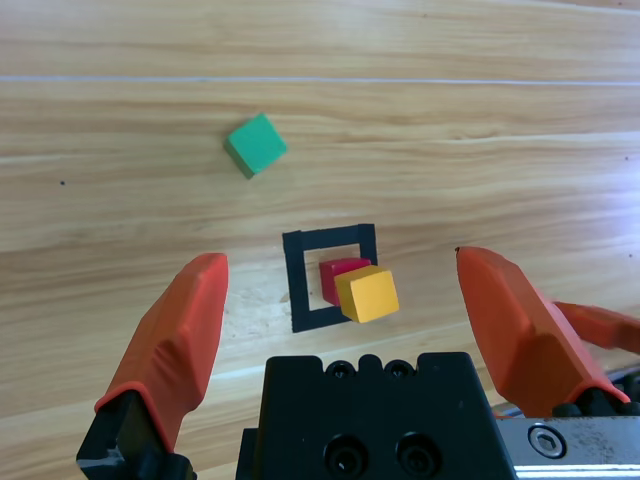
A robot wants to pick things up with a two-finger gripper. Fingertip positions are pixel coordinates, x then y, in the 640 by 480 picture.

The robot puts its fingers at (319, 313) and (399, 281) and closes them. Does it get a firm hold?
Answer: Yes

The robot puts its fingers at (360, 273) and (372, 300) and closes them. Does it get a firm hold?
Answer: No

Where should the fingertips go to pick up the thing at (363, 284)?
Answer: [[351, 251], [381, 321]]

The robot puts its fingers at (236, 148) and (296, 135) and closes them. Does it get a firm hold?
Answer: No

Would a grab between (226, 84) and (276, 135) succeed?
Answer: No

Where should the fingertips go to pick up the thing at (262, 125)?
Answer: [[228, 125], [277, 175]]

